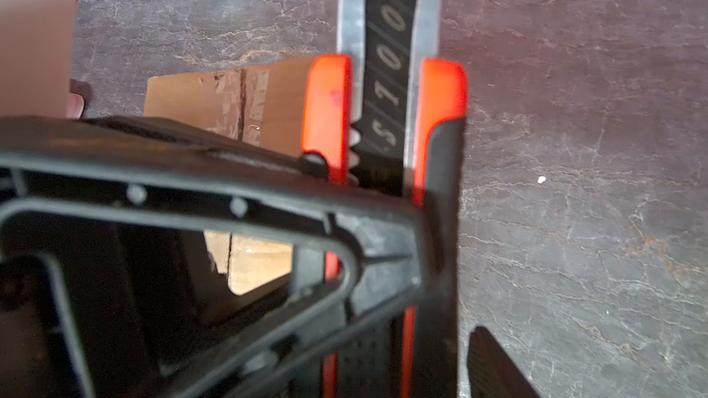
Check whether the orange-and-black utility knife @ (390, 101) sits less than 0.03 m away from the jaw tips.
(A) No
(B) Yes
(A) No
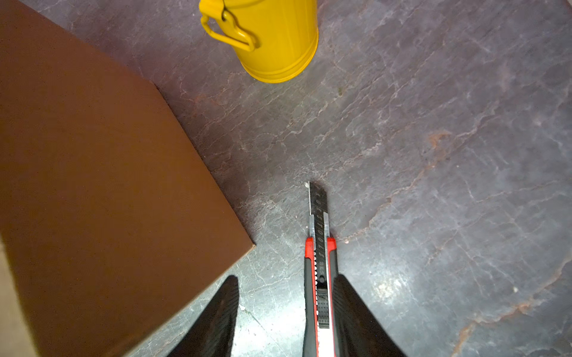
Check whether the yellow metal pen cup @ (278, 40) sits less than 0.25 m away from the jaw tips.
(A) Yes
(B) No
(A) Yes
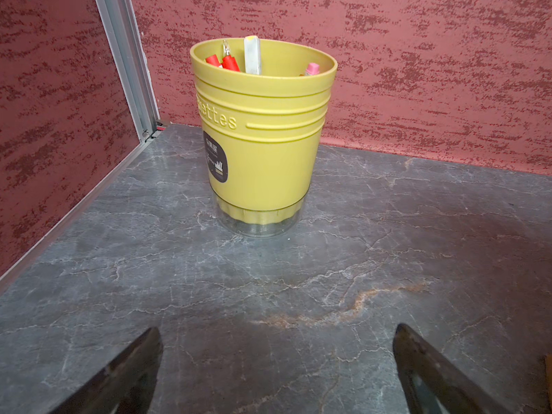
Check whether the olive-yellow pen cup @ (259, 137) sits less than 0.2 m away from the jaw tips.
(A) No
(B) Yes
(B) Yes
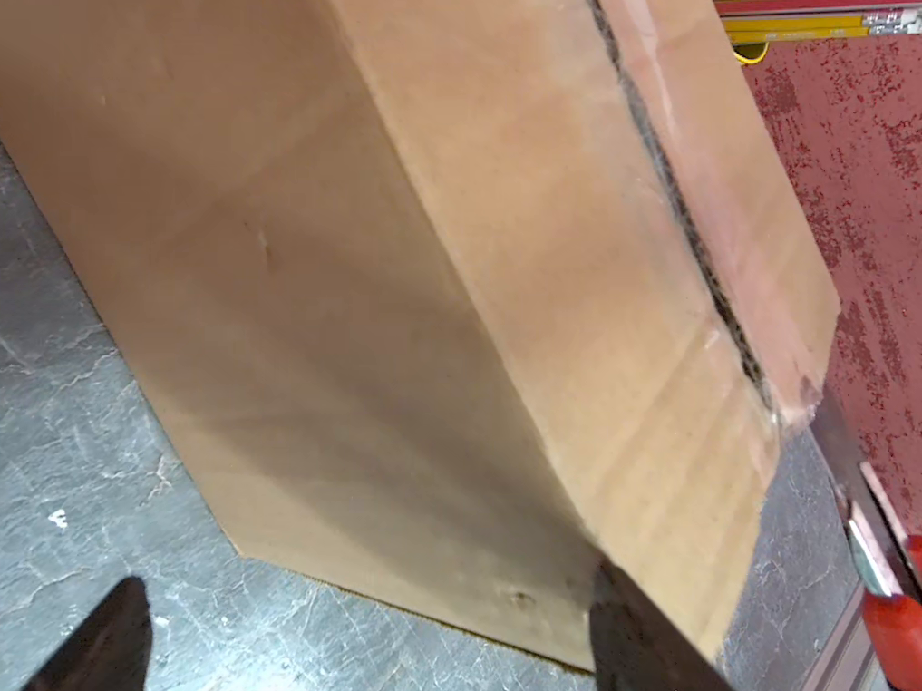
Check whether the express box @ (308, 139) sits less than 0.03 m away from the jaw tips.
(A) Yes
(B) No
(B) No
